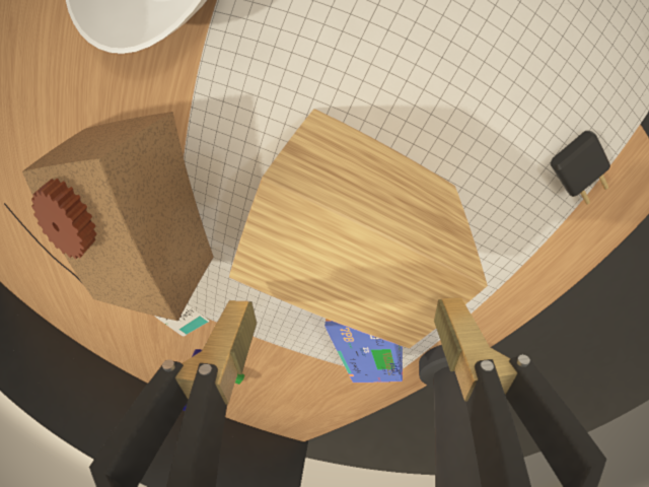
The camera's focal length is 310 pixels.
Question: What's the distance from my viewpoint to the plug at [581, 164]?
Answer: 14.2 cm

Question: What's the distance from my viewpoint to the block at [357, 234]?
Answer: 11.3 cm

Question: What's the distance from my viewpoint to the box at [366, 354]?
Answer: 25.8 cm

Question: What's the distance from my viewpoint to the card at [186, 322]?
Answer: 36.2 cm

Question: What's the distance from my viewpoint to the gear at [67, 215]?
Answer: 14.0 cm

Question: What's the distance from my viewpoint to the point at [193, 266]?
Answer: 23.6 cm

